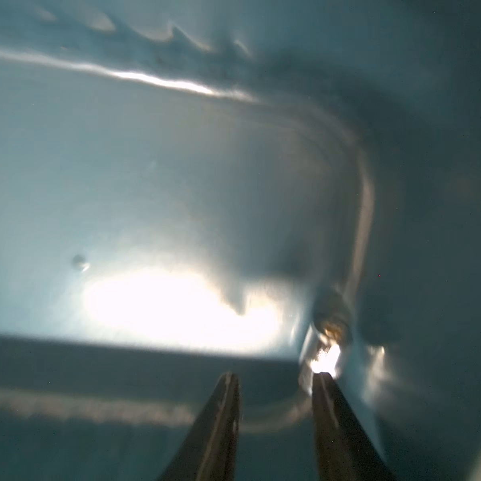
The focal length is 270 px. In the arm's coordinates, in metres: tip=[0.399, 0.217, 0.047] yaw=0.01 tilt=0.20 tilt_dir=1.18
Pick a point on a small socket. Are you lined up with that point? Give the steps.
Small socket: pixel (329, 325)
Spot straight below the gripper: (278, 340)
Offset right in the image: about 0.022 m
Offset up in the image: about 0.009 m
Image right, in the arm's axes = (cos(yaw), sin(yaw)) = (cos(0.01), sin(0.01)) = (1.000, 0.010)
Image up, in the arm's axes = (-sin(yaw), cos(yaw)) = (-0.010, 1.000)
Move = offset right * image right + offset up * image up = 0.022 * (1.000, 0.010) + 0.009 * (-0.010, 1.000) = (0.022, 0.009) m
Goal = tip + move = (0.399, 0.217) + (0.022, 0.009) = (0.421, 0.226) m
Distance to move = sqrt(0.022^2 + 0.009^2) = 0.024 m
Lined up (within 0.02 m)? 0.024 >= 0.02, so no
